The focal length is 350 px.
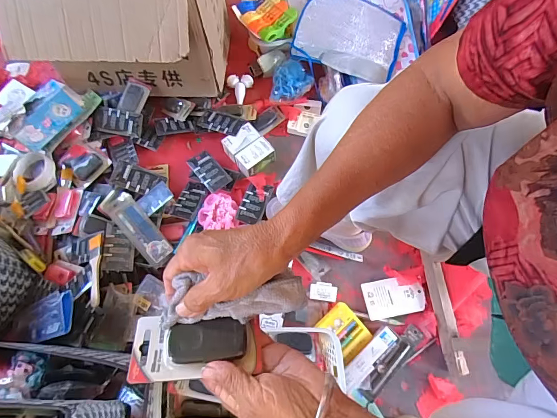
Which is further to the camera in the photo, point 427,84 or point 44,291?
point 44,291

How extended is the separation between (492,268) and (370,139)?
0.140 meters

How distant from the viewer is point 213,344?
11.59 inches

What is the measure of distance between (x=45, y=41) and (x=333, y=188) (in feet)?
2.228

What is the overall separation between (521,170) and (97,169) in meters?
0.804

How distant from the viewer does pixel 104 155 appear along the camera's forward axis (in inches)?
31.53

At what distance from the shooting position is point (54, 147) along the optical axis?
822 mm

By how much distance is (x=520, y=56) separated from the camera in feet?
0.703

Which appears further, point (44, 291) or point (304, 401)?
point (44, 291)

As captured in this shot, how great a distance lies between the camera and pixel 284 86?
86.9 centimetres

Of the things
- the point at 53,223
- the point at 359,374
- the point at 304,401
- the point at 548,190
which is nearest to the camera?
the point at 548,190

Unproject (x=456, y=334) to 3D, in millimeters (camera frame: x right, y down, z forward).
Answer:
(348, 246, 681)

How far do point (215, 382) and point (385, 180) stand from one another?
0.732ft

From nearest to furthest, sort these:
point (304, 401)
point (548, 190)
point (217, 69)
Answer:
point (548, 190) < point (304, 401) < point (217, 69)

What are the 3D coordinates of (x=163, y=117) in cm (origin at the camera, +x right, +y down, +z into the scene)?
(-28.7, -22.9, 86.8)

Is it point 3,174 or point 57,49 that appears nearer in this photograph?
point 57,49

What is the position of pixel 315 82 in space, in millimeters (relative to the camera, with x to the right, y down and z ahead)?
(94, -320, 877)

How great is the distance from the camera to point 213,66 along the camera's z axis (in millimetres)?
808

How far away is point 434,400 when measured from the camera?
0.661 m

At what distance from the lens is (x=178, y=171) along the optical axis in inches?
33.57

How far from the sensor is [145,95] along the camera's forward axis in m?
0.832

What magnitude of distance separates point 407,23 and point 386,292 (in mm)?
671

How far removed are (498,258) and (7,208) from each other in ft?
3.006
